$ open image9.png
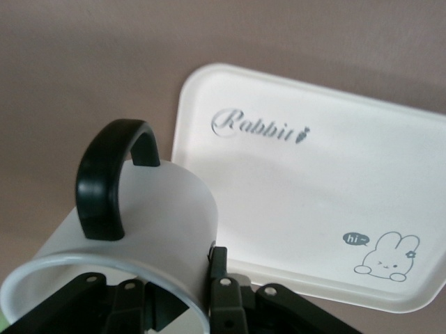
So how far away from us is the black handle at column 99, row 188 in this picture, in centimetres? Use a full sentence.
The depth of the black handle at column 99, row 188 is 10 cm.
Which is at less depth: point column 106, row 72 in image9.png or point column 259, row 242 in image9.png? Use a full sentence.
Checking point column 106, row 72 in image9.png against point column 259, row 242 in image9.png, the one with less depth is point column 106, row 72 in image9.png.
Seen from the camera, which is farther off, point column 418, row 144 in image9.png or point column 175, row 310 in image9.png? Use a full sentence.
Of point column 418, row 144 in image9.png and point column 175, row 310 in image9.png, the one with the larger depth is point column 418, row 144 in image9.png.
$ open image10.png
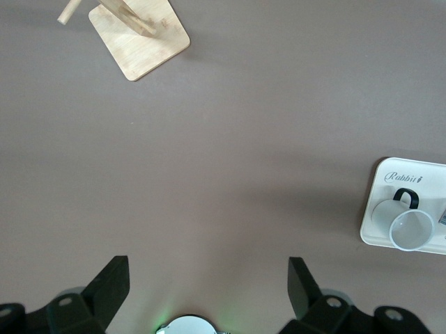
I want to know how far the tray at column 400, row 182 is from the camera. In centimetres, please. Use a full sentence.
The estimated depth of the tray at column 400, row 182 from the camera is 63 cm.
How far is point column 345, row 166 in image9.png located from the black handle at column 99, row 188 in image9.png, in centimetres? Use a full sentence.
The direct distance between point column 345, row 166 in image9.png and the black handle at column 99, row 188 in image9.png works out to 22 cm.
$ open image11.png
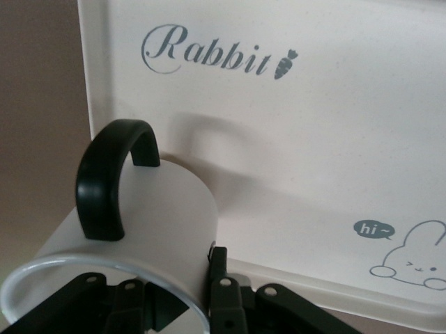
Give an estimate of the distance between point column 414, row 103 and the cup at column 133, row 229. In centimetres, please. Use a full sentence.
Taking depth into account, point column 414, row 103 and the cup at column 133, row 229 are 16 cm apart.
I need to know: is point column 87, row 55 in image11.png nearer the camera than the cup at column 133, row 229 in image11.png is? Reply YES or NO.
NO
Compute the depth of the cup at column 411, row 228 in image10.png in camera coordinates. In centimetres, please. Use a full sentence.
The distance from the camera to the cup at column 411, row 228 in image10.png is 59 cm.
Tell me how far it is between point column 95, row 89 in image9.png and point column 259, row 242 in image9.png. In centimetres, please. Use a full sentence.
A string stretched from point column 95, row 89 in image9.png to point column 259, row 242 in image9.png would measure 22 cm.
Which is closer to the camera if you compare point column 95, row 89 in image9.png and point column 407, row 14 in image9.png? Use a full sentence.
Comparing how far point column 95, row 89 in image9.png and point column 407, row 14 in image9.png are from the camera, the nearer is point column 407, row 14 in image9.png.
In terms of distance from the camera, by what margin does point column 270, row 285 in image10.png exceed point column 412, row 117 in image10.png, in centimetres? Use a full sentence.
The extra depth of point column 270, row 285 in image10.png over point column 412, row 117 in image10.png is 9 cm.
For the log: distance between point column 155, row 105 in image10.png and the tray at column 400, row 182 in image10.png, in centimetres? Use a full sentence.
The segment joining point column 155, row 105 in image10.png and the tray at column 400, row 182 in image10.png has a length of 60 cm.
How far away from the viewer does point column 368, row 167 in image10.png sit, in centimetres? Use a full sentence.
Point column 368, row 167 in image10.png sits 63 cm from the camera.
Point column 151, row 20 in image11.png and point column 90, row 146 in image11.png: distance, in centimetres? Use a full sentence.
The real-world distance between point column 151, row 20 in image11.png and point column 90, row 146 in image11.png is approximately 8 cm.
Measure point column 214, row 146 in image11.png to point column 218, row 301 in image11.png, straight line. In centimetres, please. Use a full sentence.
A string stretched from point column 214, row 146 in image11.png to point column 218, row 301 in image11.png would measure 10 cm.
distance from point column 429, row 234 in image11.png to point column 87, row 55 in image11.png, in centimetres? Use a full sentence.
Measured in 3D, the distance from point column 429, row 234 in image11.png to point column 87, row 55 in image11.png is 25 cm.
